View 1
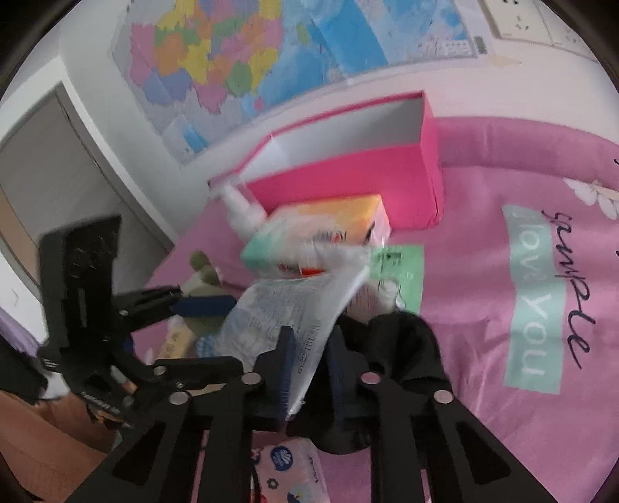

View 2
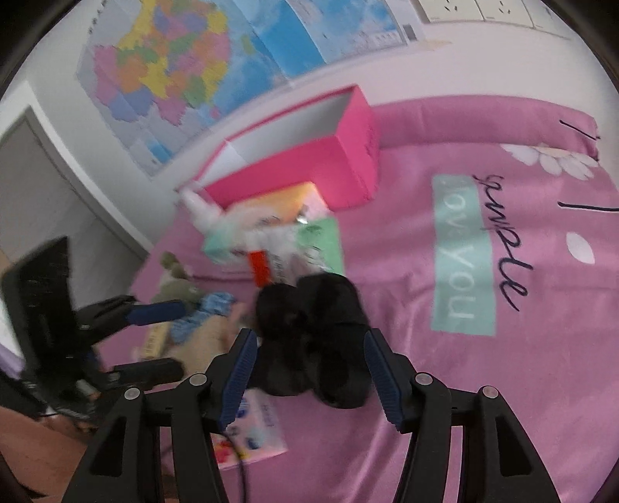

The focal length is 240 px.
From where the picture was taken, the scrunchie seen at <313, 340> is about 0.143 metres away.
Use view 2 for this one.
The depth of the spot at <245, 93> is 0.354 metres.
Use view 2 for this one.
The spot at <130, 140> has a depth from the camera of 0.550 metres.
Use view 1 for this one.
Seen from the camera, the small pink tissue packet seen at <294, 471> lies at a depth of 0.104 metres.
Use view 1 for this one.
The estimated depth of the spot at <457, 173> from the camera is 0.240 metres.
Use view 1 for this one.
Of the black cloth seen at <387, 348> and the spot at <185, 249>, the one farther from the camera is the spot at <185, 249>.
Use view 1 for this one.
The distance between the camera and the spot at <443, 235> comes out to 0.203 metres.
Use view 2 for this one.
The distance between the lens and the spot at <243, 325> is 0.209 metres.
